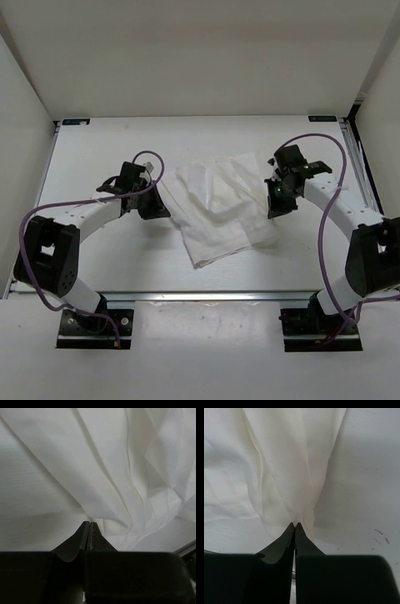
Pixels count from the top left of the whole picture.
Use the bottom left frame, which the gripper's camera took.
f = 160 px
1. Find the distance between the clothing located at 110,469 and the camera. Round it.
7 inches
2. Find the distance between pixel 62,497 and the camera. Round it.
7 inches
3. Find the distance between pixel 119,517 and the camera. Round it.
9 inches
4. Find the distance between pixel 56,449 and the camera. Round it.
6 inches
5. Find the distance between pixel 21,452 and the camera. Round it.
6 inches
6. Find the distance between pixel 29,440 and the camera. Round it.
5 inches
